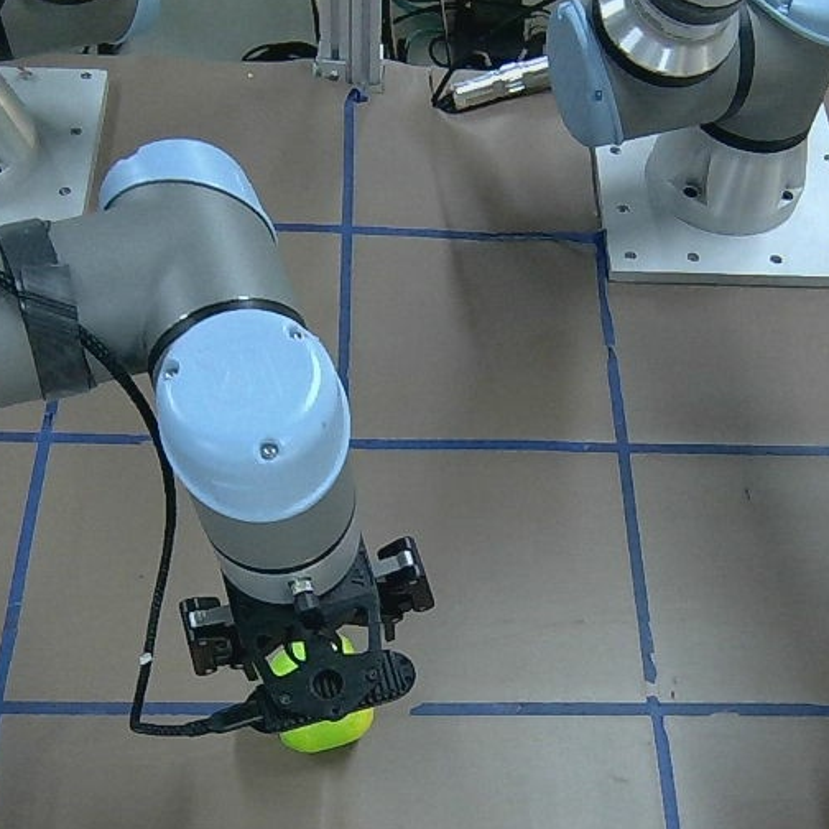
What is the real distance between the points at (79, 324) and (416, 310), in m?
0.58
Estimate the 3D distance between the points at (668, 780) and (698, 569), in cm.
18.4
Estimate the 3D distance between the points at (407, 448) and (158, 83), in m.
0.51
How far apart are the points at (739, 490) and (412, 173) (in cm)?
46.1
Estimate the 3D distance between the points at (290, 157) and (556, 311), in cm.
32.0
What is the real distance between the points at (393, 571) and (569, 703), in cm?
26.2
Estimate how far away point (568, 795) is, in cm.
83.0
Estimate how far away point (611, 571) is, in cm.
92.3
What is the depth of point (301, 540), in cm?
51.8
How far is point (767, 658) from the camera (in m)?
0.90
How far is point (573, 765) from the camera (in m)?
0.84
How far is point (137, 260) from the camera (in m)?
0.50
